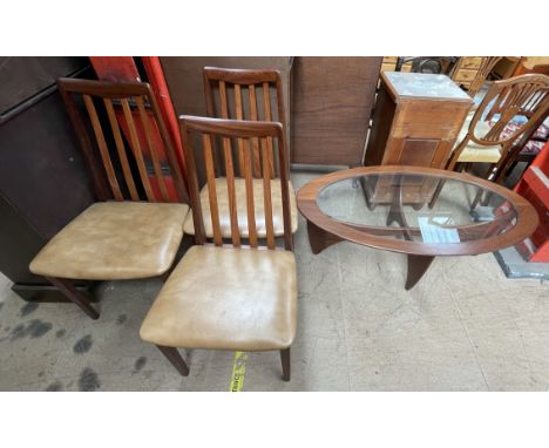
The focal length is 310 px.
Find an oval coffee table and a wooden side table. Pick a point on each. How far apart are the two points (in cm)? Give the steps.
Oval coffee table: at (414, 212), depth ≈ 144.3 cm
Wooden side table: at (414, 128), depth ≈ 160.1 cm
Offset across the image ≈ 45.4 cm
Depth offset = 160.1 - 144.3 = 15.8 cm
Straight-line distance = √(offset across the image² + depth offset²) = √(45.4² + 15.8²) = 48.1 cm
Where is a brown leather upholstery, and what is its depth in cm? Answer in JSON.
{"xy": [115, 242], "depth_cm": 116.9}
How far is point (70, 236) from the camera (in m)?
1.18
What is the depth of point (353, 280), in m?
1.54
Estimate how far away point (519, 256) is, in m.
1.58
